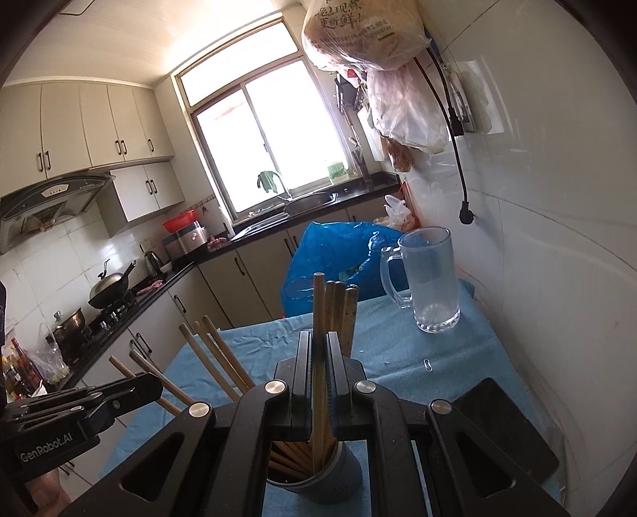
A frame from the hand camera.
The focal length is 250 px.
Q1. Check: the surface at <411, 201> nearer than 1.4 metres to camera?
[A] No
[B] Yes
A1. [B] Yes

Q2. I'd like the distance from the camera to the surface at <237, 382>. Measure in metres. No need to be exact.
A2. 0.2 metres

Q3. From this vantage point, how far off is the surface at <353, 372>? Measure in metres. No need to be exact.
A3. 0.1 metres

Q4. How far does the camera sit from the surface at <147, 202>?
[A] 0.3 metres
[B] 0.5 metres
[C] 0.8 metres
[D] 1.5 metres
A4. [D] 1.5 metres

Q5. Could you work out the distance between the surface at <237, 382> and the surface at <411, 201>?
[A] 0.8 metres
[B] 1.1 metres
A5. [B] 1.1 metres

Q6. Report the depth value at the surface at <287, 175>.
[A] 4.1 metres
[B] 1.9 metres
A6. [B] 1.9 metres

